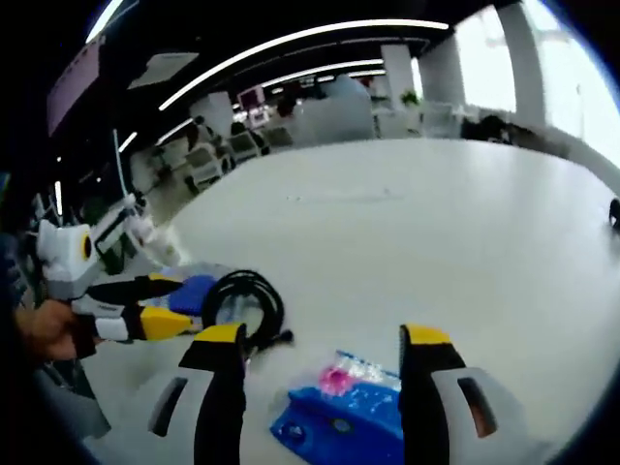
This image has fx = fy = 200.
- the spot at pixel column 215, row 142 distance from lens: 271.1 cm.
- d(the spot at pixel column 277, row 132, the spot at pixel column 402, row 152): 195.2 cm.
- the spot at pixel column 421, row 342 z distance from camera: 8.0 cm.
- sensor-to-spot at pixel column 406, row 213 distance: 33.4 cm.
